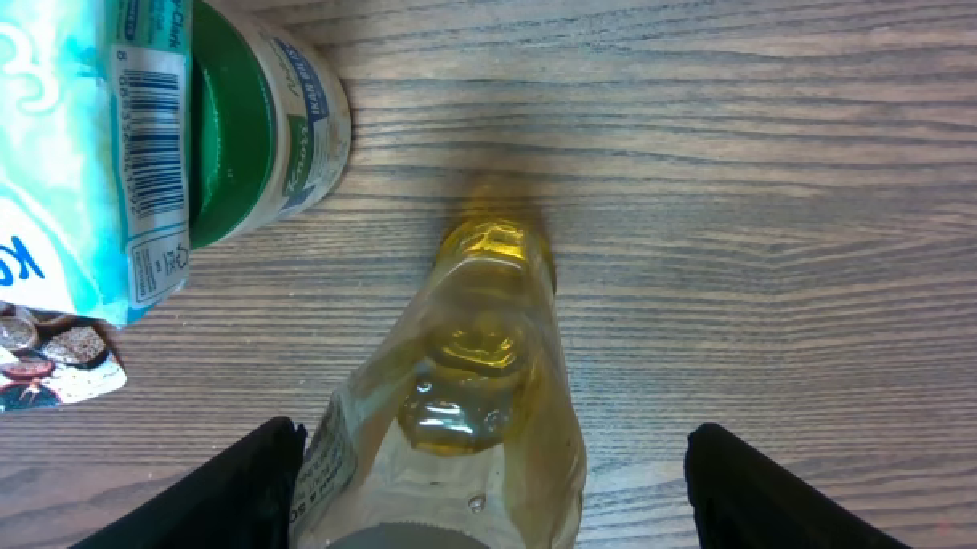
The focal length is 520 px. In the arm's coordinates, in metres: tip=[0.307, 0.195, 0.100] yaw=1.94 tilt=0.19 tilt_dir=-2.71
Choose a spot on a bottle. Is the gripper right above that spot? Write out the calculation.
Bottle: at (443, 463)
Where the gripper would land: (513, 283)
Offset right in the image ≈ -0.008 m
Offset up in the image ≈ 0.012 m, after correcting for the viewing angle (in raw pixels, the point is below the landing spot)
Image right, in the arm's axes = (cos(yaw), sin(yaw)) = (cos(1.94), sin(1.94)) = (-0.361, 0.933)
Image up, in the arm's axes = (-sin(yaw), cos(yaw)) = (-0.933, -0.361)
Move = offset right × image right + offset up × image up = -0.008 × (-0.361, 0.933) + 0.012 × (-0.933, -0.361) = (-0.008, -0.012) m
Target = tip + move = (0.307, 0.195) + (-0.008, -0.012) = (0.299, 0.183) m
Length of the move = √((-0.008)² + (-0.012)²) = 0.014 m
Lined up (within 0.02 m)? 0.014 < 0.02, so yes
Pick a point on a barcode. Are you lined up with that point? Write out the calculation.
Barcode: at (151, 89)
Where the gripper would land: (513, 283)
Offset right in the image ≈ -0.063 m
Offset up in the image ≈ 0.064 m
Image right, in the arm's axes = (cos(yaw), sin(yaw)) = (cos(1.94), sin(1.94)) = (-0.361, 0.933)
Image up, in the arm's axes = (-sin(yaw), cos(yaw)) = (-0.933, -0.361)
Move = offset right × image right + offset up × image up = -0.063 × (-0.361, 0.933) + 0.064 × (-0.933, -0.361) = (-0.037, -0.082) m
Target = tip + move = (0.307, 0.195) + (-0.037, -0.082) = (0.270, 0.113) m
Length of the move = √((-0.037)² + (-0.082)²) = 0.090 m
Lined up (within 0.02 m)? 0.090 ≥ 0.02, so no
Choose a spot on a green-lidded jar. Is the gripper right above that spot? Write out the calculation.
Green-lidded jar: at (273, 124)
Where the gripper would land: (513, 283)
Offset right in the image ≈ -0.058 m
Offset up in the image ≈ 0.058 m
Image right, in the arm's axes = (cos(yaw), sin(yaw)) = (cos(1.94), sin(1.94)) = (-0.361, 0.933)
Image up, in the arm's axes = (-sin(yaw), cos(yaw)) = (-0.933, -0.361)
Move = offset right × image right + offset up × image up = -0.058 × (-0.361, 0.933) + 0.058 × (-0.933, -0.361) = (-0.033, -0.075) m
Target = tip + move = (0.307, 0.195) + (-0.033, -0.075) = (0.274, 0.120) m
Length of the move = √((-0.033)² + (-0.075)²) = 0.082 m
Lined up (within 0.02 m)? 0.082 ≥ 0.02, so no
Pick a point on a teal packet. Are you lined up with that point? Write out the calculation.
Teal packet: at (93, 24)
Where the gripper would land: (513, 283)
Offset right in the image ≈ -0.062 m
Offset up in the image ≈ 0.072 m
Image right, in the arm's axes = (cos(yaw), sin(yaw)) = (cos(1.94), sin(1.94)) = (-0.361, 0.933)
Image up, in the arm's axes = (-sin(yaw), cos(yaw)) = (-0.933, -0.361)
Move = offset right × image right + offset up × image up = -0.062 × (-0.361, 0.933) + 0.072 × (-0.933, -0.361) = (-0.045, -0.084) m
Target = tip + move = (0.307, 0.195) + (-0.045, -0.084) = (0.262, 0.111) m
Length of the move = √((-0.045)² + (-0.084)²) = 0.095 m
Lined up (within 0.02 m)? 0.095 ≥ 0.02, so no
